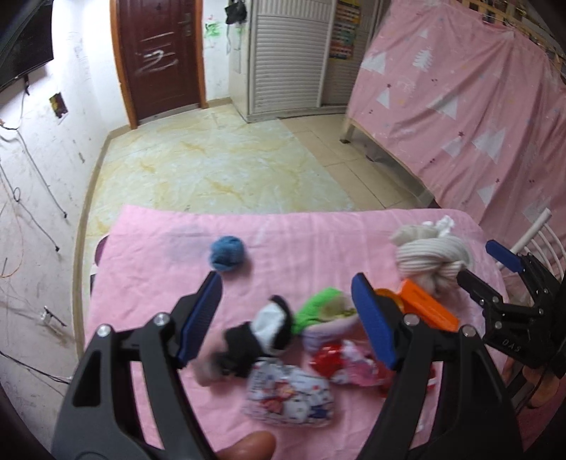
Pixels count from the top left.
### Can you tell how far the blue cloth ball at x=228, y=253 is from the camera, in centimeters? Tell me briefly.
Looking through the camera, the blue cloth ball at x=228, y=253 is about 19.6 centimeters away.

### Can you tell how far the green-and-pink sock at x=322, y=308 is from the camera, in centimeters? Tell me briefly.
Looking through the camera, the green-and-pink sock at x=322, y=308 is about 16.7 centimeters away.

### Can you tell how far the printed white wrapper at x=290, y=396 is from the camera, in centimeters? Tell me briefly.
Looking through the camera, the printed white wrapper at x=290, y=396 is about 11.4 centimeters away.

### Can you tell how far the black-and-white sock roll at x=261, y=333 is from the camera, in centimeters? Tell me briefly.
Looking through the camera, the black-and-white sock roll at x=261, y=333 is about 14.3 centimeters away.

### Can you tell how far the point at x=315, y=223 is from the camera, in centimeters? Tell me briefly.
Looking through the camera, the point at x=315, y=223 is about 25.4 centimeters away.

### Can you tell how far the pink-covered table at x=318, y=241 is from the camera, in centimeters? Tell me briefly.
Looking through the camera, the pink-covered table at x=318, y=241 is about 24.0 centimeters away.

